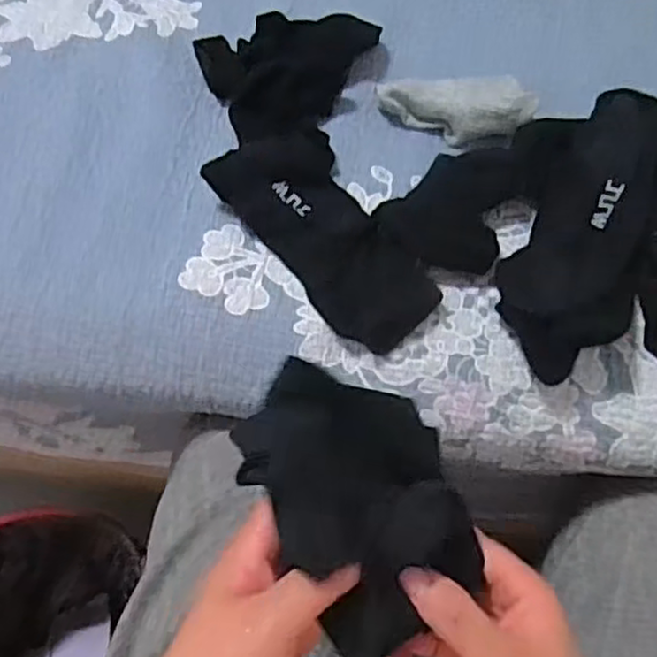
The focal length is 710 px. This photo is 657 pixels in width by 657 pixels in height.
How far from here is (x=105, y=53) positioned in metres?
0.619

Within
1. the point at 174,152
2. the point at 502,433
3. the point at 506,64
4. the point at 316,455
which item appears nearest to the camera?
the point at 316,455

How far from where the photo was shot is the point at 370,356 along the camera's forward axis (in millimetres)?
496

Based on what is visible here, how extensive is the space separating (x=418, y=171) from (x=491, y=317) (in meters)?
0.141

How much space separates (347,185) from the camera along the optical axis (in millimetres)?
543

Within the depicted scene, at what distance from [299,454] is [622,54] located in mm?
543

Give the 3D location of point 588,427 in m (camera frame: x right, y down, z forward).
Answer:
(0.176, 0.067, 0.484)

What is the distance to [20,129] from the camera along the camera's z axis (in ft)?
1.876

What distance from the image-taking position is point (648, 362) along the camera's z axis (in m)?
0.482

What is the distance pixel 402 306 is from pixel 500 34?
0.322 m

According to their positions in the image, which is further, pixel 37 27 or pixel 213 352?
pixel 37 27

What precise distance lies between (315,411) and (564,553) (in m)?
0.330

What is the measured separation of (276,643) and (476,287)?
0.954 ft

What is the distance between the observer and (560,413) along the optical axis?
1.578ft

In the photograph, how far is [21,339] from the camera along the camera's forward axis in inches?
19.87

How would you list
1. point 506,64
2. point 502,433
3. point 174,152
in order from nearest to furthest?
point 502,433 → point 174,152 → point 506,64

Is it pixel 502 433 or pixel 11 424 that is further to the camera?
pixel 11 424

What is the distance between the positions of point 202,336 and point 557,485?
333mm

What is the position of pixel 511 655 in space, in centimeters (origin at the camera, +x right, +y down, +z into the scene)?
(7.4, 13.3, 29.6)

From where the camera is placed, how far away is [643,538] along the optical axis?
0.499 metres

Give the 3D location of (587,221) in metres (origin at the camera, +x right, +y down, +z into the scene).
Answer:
(0.182, -0.075, 0.491)

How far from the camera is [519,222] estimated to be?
0.528 metres

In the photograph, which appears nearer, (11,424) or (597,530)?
(597,530)
